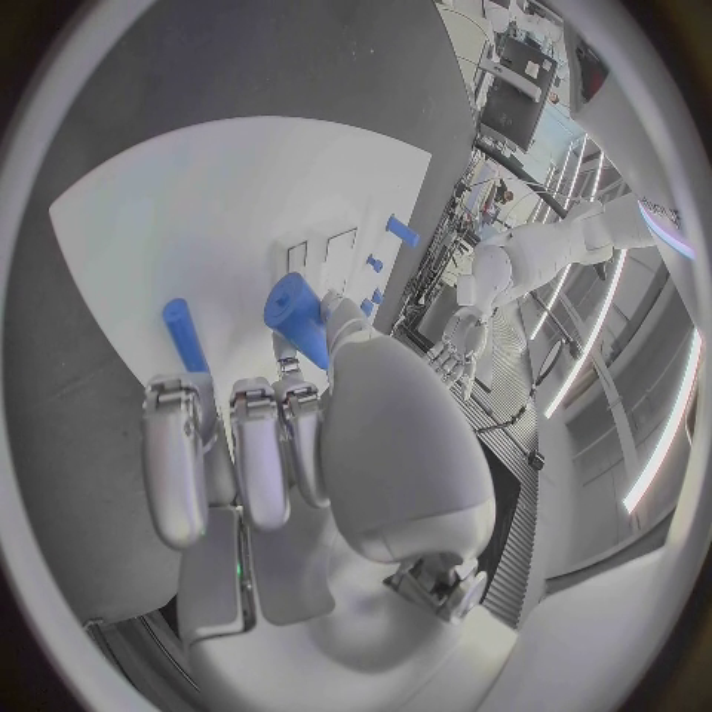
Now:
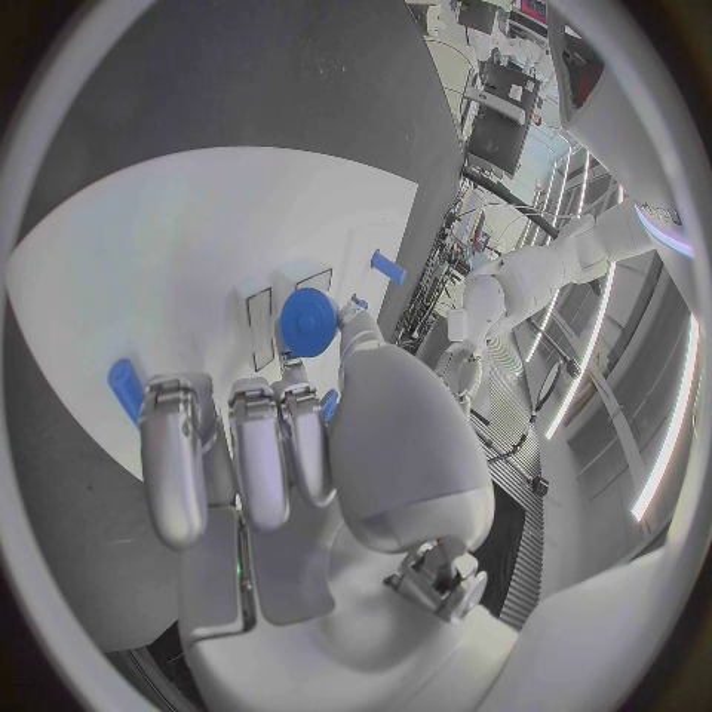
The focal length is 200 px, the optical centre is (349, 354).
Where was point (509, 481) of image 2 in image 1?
[506, 452]
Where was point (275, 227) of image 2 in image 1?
[310, 190]
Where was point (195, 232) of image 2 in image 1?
[246, 189]
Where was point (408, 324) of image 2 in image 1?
[415, 289]
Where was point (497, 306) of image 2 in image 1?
[504, 275]
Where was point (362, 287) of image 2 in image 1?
[378, 247]
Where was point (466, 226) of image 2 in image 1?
[476, 196]
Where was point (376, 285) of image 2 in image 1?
[390, 247]
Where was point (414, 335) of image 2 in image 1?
[421, 302]
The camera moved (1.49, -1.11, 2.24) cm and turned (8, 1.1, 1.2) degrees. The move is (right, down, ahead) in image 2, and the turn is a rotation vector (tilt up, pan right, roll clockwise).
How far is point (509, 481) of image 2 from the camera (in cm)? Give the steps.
In image 1: (506, 452)
Lens distortion: too large to triangulate
Estimated depth: about 103.6 cm
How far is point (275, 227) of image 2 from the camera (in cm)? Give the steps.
In image 1: (310, 190)
Lens distortion: too large to triangulate
Estimated depth: about 11.1 cm
